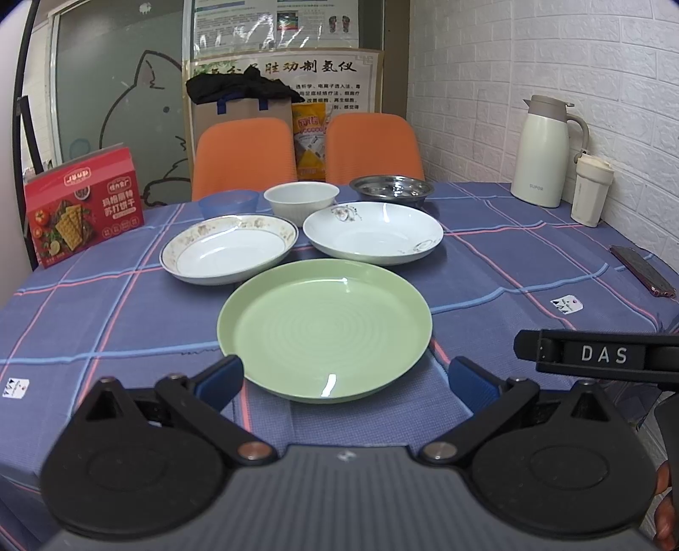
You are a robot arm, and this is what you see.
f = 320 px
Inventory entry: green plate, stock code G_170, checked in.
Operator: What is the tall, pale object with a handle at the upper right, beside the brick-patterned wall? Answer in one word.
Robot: Jug
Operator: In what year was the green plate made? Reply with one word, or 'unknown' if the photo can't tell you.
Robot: Unknown
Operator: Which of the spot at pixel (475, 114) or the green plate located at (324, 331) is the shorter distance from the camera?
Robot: green plate located at (324, 331)
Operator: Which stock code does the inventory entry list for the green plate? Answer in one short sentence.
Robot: The stock code listed is G_170.
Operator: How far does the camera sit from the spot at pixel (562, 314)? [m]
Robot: 0.281
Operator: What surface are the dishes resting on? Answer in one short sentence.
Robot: They are on a table covered with a blue cloth with pink and light blue lines.
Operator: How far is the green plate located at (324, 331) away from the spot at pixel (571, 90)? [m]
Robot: 0.787
